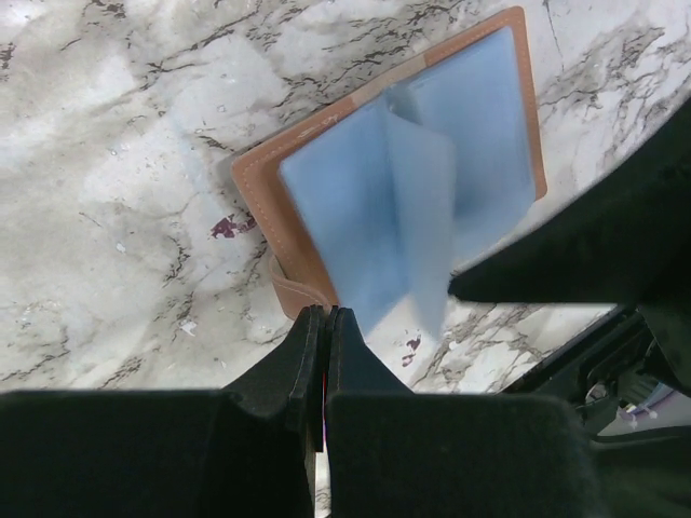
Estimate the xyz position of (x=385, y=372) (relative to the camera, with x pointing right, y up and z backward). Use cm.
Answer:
(0.8, -2.2, -8.7)

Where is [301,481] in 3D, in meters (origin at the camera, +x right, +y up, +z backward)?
(-0.007, -0.033, -0.063)

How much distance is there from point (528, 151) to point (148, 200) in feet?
0.594

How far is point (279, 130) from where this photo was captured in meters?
0.171

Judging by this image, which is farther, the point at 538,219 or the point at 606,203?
the point at 538,219

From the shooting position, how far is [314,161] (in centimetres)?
15.9

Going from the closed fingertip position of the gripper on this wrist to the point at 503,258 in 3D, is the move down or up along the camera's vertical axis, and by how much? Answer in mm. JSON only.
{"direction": "up", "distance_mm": 21}

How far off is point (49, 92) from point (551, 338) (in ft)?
1.112

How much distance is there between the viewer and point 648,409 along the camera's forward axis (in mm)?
468

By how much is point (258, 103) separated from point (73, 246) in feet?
0.283

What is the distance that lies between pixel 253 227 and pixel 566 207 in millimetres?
122

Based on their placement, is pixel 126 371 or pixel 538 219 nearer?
pixel 126 371

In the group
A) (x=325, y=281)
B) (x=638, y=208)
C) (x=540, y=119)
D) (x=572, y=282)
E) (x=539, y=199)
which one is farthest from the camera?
(x=539, y=199)

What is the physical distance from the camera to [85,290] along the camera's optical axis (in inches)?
6.24

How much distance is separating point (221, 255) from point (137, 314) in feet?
0.135

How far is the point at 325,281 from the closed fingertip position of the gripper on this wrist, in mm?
39

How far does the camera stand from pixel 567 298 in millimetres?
168

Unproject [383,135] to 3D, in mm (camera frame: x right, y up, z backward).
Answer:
(14, 53, -175)

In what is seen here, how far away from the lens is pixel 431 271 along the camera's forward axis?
197mm

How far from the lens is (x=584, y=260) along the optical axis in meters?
0.153

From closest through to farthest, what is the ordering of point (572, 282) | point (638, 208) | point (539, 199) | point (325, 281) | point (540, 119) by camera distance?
1. point (638, 208)
2. point (572, 282)
3. point (325, 281)
4. point (540, 119)
5. point (539, 199)

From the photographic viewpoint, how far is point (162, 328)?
0.178m

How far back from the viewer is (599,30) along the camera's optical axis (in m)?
0.235

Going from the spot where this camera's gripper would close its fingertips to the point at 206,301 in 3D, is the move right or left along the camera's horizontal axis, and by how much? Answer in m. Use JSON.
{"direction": "left", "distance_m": 0.055}

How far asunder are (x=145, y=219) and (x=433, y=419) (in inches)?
6.11

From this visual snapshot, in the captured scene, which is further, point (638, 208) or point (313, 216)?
point (313, 216)

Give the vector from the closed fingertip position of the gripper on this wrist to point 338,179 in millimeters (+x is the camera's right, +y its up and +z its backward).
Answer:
(3, 52, -18)
